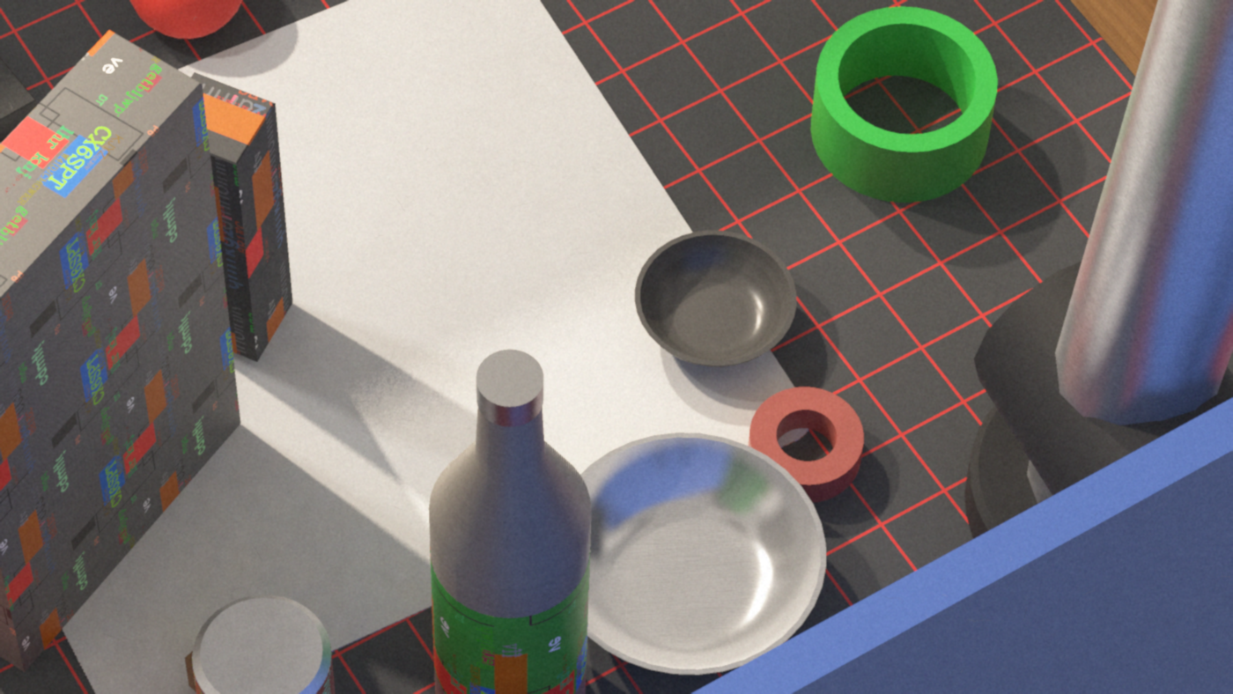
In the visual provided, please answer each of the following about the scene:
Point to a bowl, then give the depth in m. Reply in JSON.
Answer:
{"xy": [715, 298], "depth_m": 2.055}

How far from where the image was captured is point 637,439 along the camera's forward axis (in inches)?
77.59

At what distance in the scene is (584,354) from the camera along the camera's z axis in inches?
80.23

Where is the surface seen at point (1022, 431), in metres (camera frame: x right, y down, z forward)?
(0.203, 0.043, 1.901)

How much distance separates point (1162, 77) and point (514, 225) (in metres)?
0.519

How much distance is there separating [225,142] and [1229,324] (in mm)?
500

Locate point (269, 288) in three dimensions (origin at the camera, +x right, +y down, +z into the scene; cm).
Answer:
(-18.3, -3.1, 200.2)

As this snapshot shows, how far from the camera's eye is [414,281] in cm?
206.1

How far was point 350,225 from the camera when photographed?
6.822 feet

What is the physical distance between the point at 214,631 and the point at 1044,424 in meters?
0.422

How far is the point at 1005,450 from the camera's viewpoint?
1.972 m

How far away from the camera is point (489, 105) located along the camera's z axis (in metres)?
2.126

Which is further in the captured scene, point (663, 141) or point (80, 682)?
point (663, 141)

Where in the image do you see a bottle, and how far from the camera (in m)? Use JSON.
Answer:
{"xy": [510, 549], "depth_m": 1.740}

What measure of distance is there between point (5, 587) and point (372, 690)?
19.8cm

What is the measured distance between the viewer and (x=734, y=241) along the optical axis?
2054 millimetres

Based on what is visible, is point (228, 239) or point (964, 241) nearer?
point (228, 239)

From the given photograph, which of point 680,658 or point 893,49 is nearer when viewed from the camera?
point 680,658

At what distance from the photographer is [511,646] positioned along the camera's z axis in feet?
5.920
